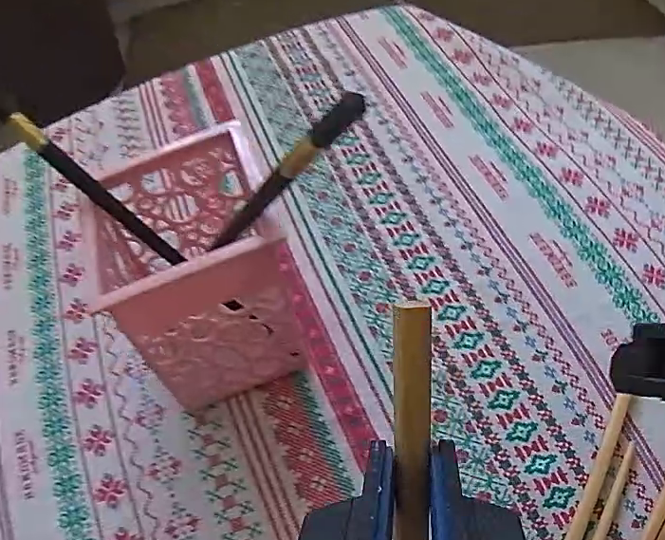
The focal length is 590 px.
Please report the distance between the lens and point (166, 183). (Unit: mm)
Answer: About 256 millimeters.
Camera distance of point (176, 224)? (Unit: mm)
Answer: I'd say 271 millimeters.
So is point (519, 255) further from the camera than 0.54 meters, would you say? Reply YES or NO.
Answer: NO
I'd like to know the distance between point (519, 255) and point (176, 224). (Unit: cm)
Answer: My estimate is 18.4 centimeters.
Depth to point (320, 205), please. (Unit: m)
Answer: 0.353 meters.
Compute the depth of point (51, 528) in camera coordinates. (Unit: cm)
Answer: The depth is 25.1 centimeters.
